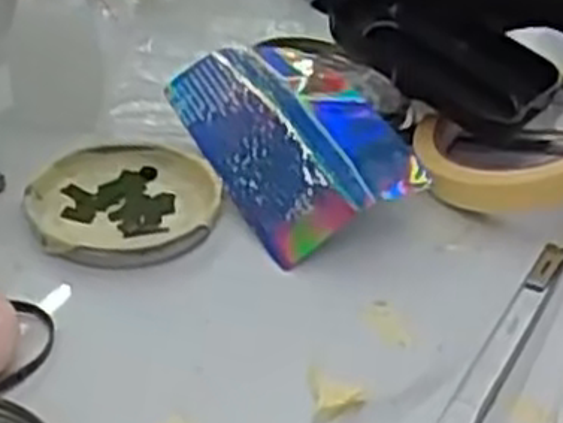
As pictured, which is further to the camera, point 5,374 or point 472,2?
point 472,2

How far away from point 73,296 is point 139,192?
80 mm

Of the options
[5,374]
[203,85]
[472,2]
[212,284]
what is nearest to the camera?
[5,374]

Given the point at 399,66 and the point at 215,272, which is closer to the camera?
the point at 215,272

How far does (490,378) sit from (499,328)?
0.101 feet

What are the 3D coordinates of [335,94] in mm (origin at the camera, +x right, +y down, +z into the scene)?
(24, -52, 469)

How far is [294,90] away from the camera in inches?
18.79

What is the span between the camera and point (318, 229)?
1.371 feet

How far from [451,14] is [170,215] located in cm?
19.4

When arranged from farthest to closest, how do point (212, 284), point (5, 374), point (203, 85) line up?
point (203, 85) → point (212, 284) → point (5, 374)

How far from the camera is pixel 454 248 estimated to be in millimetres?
437

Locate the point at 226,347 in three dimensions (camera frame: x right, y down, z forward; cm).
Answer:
(-2.0, 5.0, 38.1)

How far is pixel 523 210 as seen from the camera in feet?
1.454

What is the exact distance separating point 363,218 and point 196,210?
0.236 feet

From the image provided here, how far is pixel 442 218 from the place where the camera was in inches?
17.39

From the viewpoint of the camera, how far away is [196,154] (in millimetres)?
466

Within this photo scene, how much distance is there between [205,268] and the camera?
1.364 feet

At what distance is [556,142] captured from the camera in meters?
0.499

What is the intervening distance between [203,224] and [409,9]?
0.549 ft

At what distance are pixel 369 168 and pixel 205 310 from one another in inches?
3.77

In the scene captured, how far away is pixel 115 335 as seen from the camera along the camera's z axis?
380mm

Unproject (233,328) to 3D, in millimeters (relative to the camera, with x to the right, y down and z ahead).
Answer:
(-18, 43, 387)

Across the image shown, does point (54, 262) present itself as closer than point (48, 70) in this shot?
Yes
